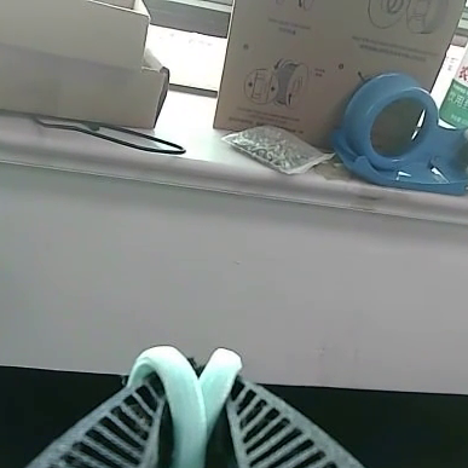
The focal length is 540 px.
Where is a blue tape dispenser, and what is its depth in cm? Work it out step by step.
Position in the image: (446, 160)
Edges: (351, 100), (466, 192)
Size in pixels = sqrt((466 - 351)^2 + (192 - 100)^2) = 147 px
Actual size ≈ 13.6 cm
Distance from the camera = focal length * actual size / size in pixels = 540 * 13.6 / 147 = 50.0 cm
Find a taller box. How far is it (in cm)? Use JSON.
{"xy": [104, 33], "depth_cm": 40.8}
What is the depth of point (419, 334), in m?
0.606
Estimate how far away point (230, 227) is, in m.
0.492
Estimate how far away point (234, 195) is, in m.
0.471
